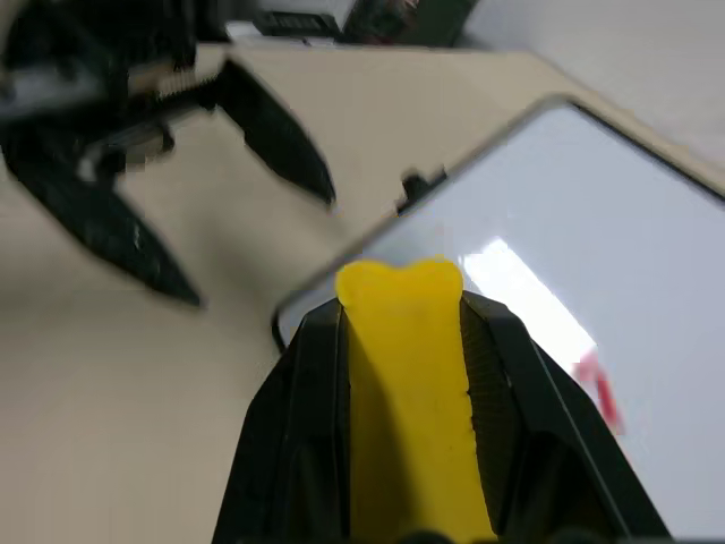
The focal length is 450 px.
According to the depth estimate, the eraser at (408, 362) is 9 cm from the camera.
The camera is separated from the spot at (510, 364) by 7 cm.
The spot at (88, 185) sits 14 cm from the camera.
